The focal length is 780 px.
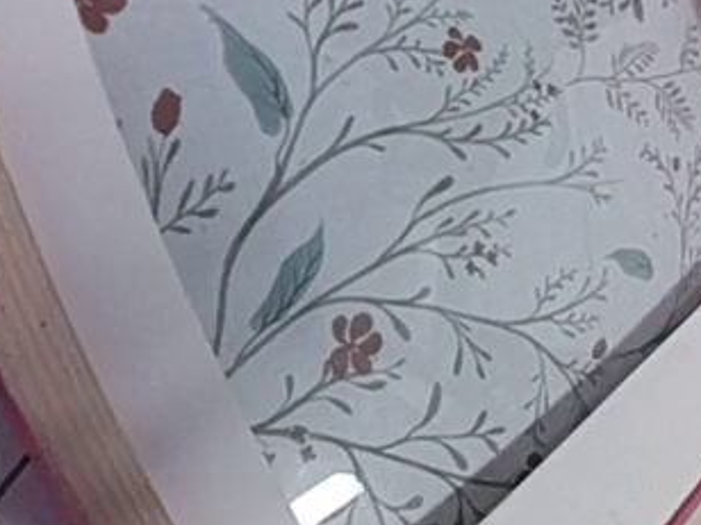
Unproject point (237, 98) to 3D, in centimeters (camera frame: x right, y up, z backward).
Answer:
(-2.5, 3.5, -16.5)

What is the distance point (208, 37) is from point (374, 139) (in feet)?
0.158

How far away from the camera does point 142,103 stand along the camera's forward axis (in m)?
0.152

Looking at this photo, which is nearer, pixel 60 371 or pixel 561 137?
pixel 60 371

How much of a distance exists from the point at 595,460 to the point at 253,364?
0.388 feet

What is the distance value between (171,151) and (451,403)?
0.092m

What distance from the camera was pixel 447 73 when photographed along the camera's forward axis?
0.664 ft

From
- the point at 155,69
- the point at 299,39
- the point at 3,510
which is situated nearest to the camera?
the point at 3,510

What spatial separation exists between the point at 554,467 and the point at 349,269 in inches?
3.44

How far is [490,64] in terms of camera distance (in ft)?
0.698

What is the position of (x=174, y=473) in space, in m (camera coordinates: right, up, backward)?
(-0.034, -0.040, -0.143)

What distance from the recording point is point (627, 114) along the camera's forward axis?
0.826 ft

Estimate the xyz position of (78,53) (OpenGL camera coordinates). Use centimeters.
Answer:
(-5.2, 3.9, -13.8)

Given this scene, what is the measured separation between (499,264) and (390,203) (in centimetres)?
3.9

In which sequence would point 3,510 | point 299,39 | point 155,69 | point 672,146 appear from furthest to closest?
point 672,146
point 299,39
point 155,69
point 3,510

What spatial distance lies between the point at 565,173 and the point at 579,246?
0.89 inches

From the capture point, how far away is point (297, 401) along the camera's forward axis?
0.546 ft

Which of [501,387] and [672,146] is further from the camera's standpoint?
[672,146]

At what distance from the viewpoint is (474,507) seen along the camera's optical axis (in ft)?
0.633

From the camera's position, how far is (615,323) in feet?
0.773

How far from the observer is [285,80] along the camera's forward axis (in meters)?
0.172

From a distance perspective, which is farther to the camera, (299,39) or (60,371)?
(299,39)

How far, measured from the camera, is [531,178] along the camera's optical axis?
0.716ft
